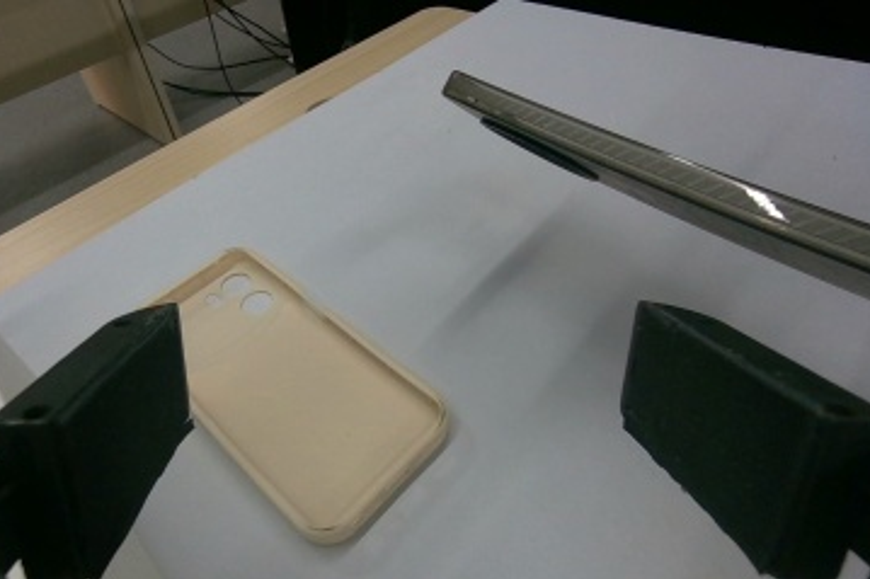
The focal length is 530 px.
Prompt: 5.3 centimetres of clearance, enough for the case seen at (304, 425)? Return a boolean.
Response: false

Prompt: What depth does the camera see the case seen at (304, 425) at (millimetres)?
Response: The case seen at (304, 425) sits about 238 millimetres away.

